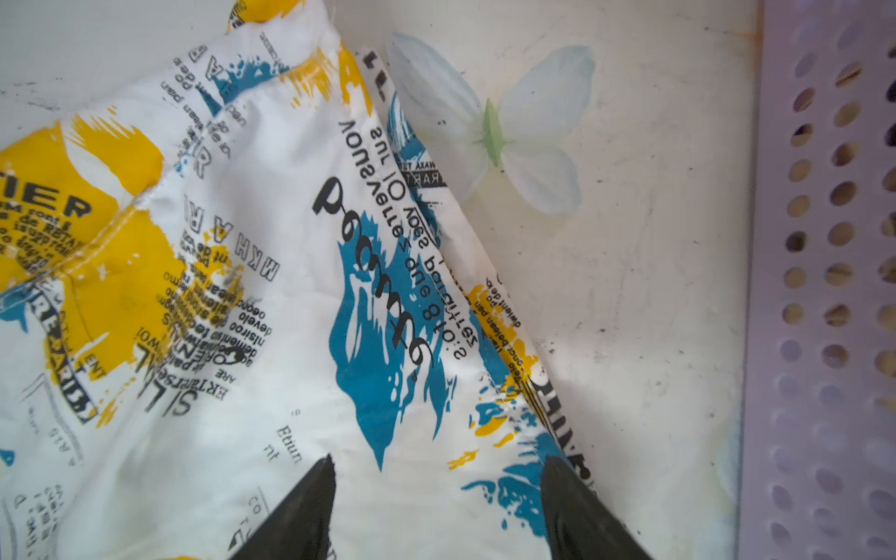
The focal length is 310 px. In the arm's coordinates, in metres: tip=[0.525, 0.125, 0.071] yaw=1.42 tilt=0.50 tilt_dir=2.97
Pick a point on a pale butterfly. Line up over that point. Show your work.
Pale butterfly: pixel (511, 135)
Spot straight below the gripper: (434, 420)
Error right in the image: about 0.038 m
Error up in the image: about 0.127 m
Image right, in the arm's axes = (cos(yaw), sin(yaw)) = (cos(1.42), sin(1.42)) = (0.150, 0.989)
Image up, in the arm's axes = (-sin(yaw), cos(yaw)) = (-0.989, 0.150)
Move = error right * image right + error up * image up = 0.038 * (0.150, 0.989) + 0.127 * (-0.989, 0.150) = (-0.120, 0.057) m
Goal = tip + move = (0.525, 0.125) + (-0.120, 0.057) = (0.405, 0.182) m
Length of the move = sqrt((-0.120)^2 + 0.057^2) = 0.133 m
Lined up already (within 0.02 m)? 0.133 >= 0.02, so no
